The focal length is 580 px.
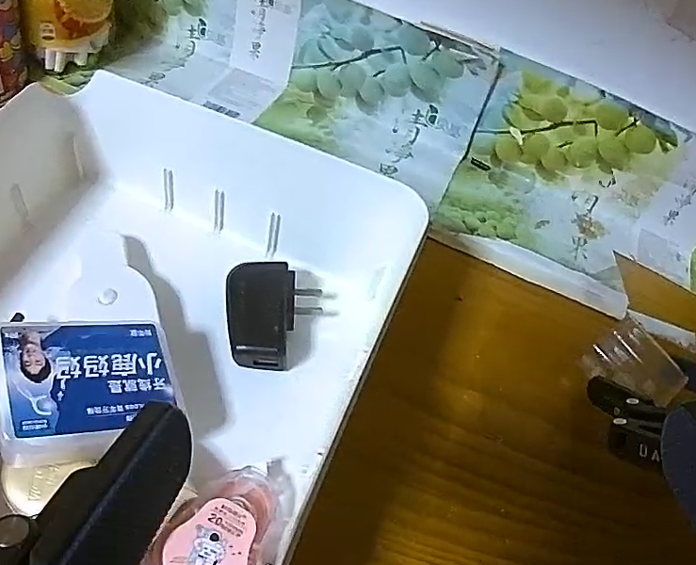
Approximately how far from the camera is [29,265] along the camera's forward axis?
317 millimetres

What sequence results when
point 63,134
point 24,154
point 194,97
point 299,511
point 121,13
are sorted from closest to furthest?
point 299,511 < point 24,154 < point 63,134 < point 194,97 < point 121,13

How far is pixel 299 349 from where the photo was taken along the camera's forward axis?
0.317 meters

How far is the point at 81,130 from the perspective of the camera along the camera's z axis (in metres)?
0.335

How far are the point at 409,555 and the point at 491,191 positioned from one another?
0.273 metres

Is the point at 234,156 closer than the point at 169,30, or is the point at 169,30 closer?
the point at 234,156

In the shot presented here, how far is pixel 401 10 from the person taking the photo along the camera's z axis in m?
0.374

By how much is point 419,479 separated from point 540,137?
0.871 ft

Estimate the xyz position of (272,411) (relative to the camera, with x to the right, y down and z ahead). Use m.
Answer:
(-0.040, 0.066, 0.293)

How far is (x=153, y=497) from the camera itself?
0.309 ft

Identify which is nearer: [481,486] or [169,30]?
[481,486]

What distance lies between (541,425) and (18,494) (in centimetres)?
27.8

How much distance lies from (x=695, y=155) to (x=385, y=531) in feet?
1.079

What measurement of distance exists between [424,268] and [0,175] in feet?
0.883

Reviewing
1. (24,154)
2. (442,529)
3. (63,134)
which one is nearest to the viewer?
(442,529)

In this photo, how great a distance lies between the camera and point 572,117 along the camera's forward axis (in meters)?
0.383

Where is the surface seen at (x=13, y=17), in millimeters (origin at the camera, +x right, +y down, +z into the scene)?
(-269, -197, 363)

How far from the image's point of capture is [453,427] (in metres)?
0.305

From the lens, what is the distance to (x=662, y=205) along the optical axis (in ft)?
1.313

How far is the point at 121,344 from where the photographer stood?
254 millimetres

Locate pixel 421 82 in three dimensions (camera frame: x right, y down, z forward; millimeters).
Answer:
(53, -148, 410)

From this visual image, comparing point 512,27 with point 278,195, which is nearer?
point 278,195

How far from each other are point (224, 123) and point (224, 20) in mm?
197
